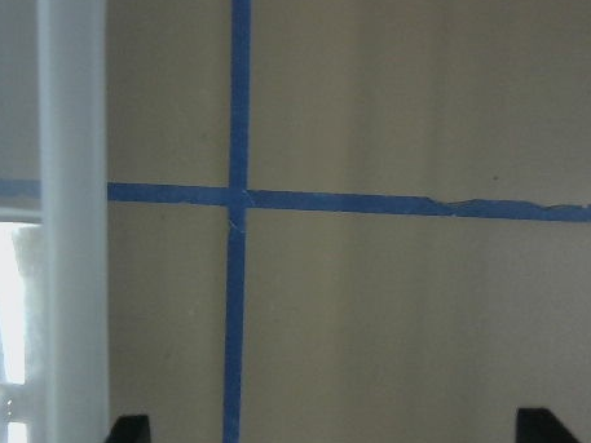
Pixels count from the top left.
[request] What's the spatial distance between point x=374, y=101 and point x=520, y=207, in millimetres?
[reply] Point x=374, y=101 and point x=520, y=207 sit about 96 mm from each other.
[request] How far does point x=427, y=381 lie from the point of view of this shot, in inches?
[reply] The distance from the camera to point x=427, y=381 is 13.3 in.
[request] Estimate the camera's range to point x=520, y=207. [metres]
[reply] The z-distance from the camera to point x=520, y=207 is 0.320 m.
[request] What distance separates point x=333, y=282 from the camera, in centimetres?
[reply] Point x=333, y=282 lies at roughly 32.7 cm from the camera.
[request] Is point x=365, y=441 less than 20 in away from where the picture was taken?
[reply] Yes.
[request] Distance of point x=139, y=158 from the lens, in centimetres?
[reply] Measured from the camera, point x=139, y=158 is 31.5 cm away.
